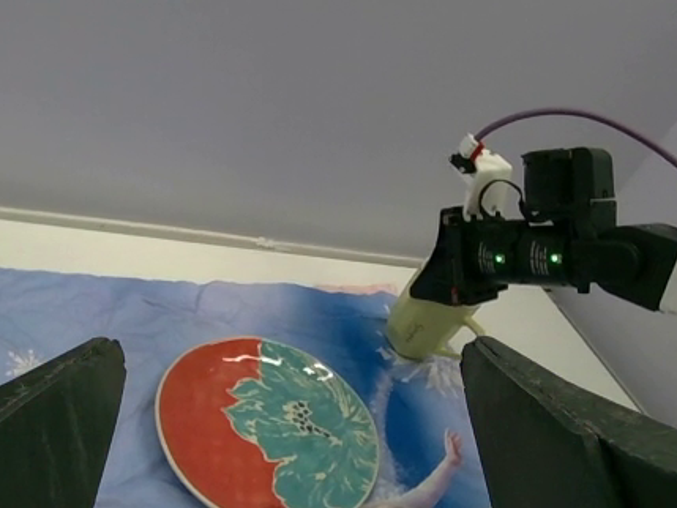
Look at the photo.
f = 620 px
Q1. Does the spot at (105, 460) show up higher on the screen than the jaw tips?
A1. no

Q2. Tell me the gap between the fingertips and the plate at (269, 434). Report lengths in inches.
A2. 17.5

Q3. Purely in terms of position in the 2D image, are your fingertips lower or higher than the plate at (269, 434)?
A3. higher

